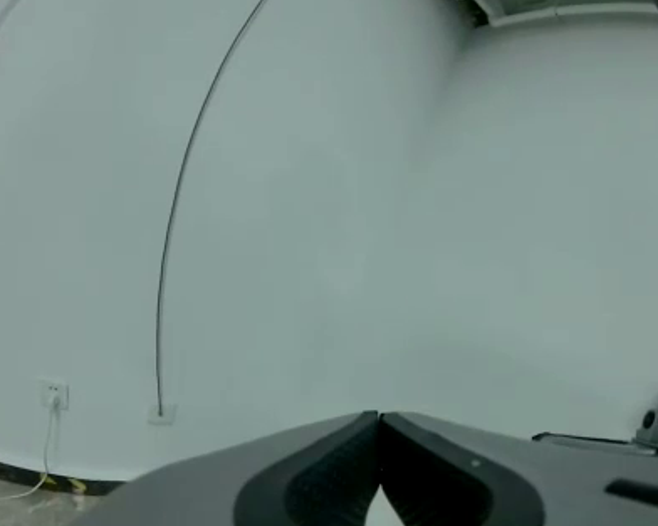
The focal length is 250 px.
Tell me which of the point at (553, 289) and the point at (341, 323) is more distant from the lens. Out of the point at (553, 289) and the point at (341, 323), the one further from the camera is the point at (341, 323).
Camera distance of the point at (548, 123)? The camera sees the point at (548, 123) at a depth of 25.4 inches.
So how far away from us is the point at (396, 310) in this picture? The distance between the lens and the point at (396, 310) is 34.2 inches.
Tell me the distance from the viewpoint to the point at (355, 121). The point at (355, 121) sits 34.8 inches from the camera.
